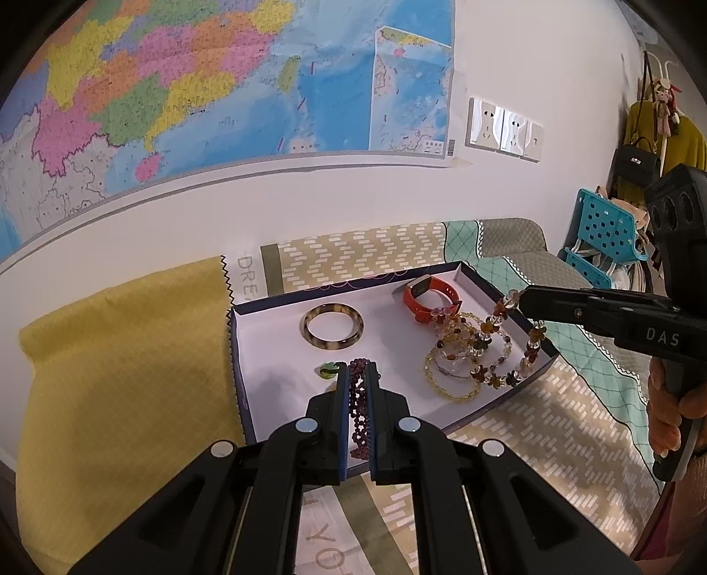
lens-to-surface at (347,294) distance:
304 mm
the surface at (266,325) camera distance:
275 mm
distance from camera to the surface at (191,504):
47 mm
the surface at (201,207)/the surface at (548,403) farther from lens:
The surface at (201,207)
